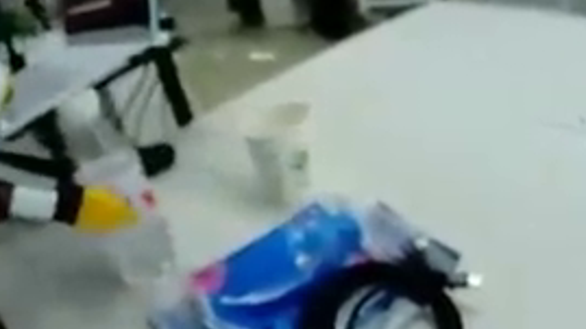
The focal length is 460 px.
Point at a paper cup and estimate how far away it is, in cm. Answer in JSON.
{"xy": [286, 136], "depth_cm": 39.8}
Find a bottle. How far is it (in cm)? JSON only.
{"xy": [103, 153], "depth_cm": 33.2}
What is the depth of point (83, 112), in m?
0.322
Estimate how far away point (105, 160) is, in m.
0.331
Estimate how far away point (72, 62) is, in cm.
62.7
